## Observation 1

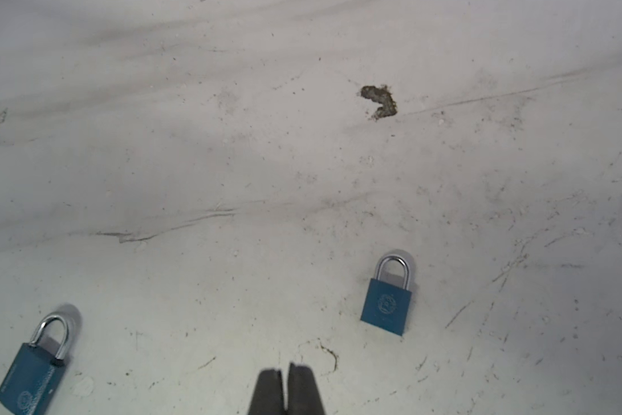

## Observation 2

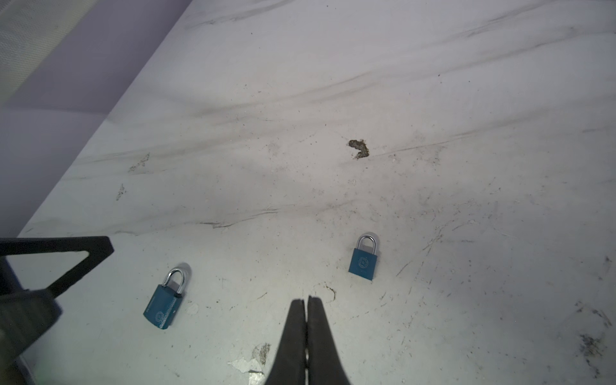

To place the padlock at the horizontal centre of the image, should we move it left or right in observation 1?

right

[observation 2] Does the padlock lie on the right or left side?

left

